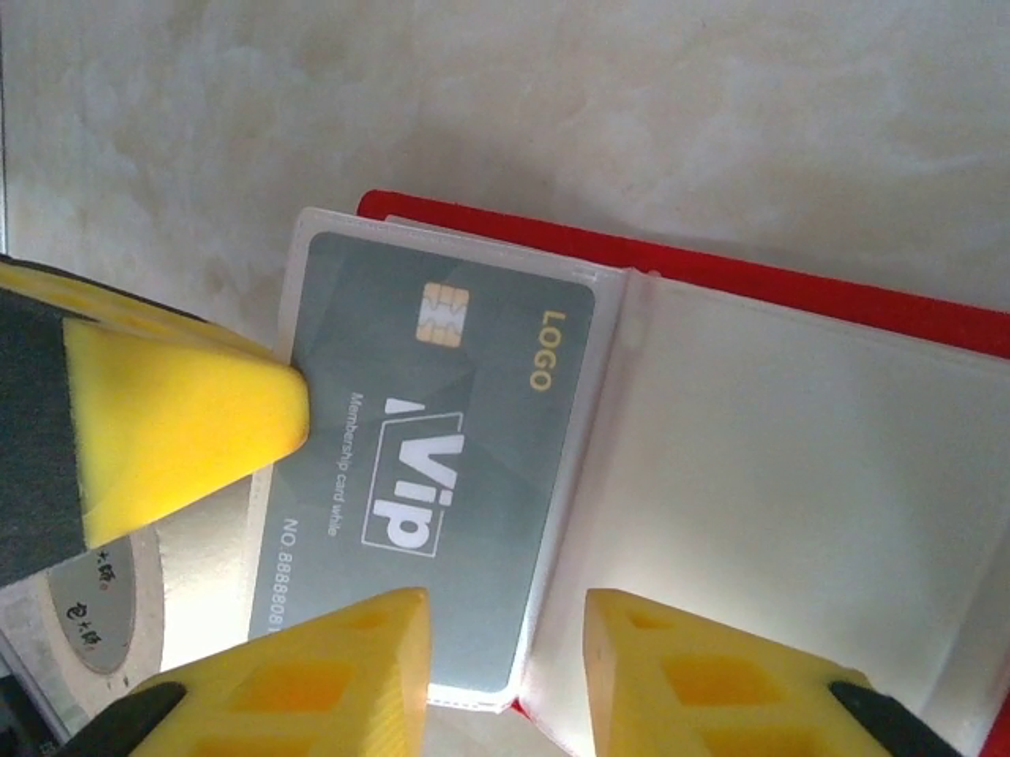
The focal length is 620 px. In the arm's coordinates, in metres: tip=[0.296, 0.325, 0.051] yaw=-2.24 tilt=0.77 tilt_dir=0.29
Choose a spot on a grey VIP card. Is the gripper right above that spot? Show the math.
Grey VIP card: at (428, 458)
Where the gripper would land: (597, 572)
Error right in the picture: about -0.028 m
Error up in the picture: about 0.021 m
Picture right, in the arm's axes = (cos(yaw), sin(yaw)) = (cos(-2.24), sin(-2.24)) = (-0.620, -0.784)
Picture up, in the arm's axes = (-sin(yaw), cos(yaw)) = (0.784, -0.620)
Move = error right * picture right + error up * picture up = -0.028 * (-0.620, -0.784) + 0.021 * (0.784, -0.620) = (0.034, 0.009) m
Goal = tip + move = (0.296, 0.325) + (0.034, 0.009) = (0.330, 0.334) m
Distance to move = sqrt(0.034^2 + 0.009^2) = 0.035 m
Lined up (within 0.02 m)? 0.035 >= 0.02, so no
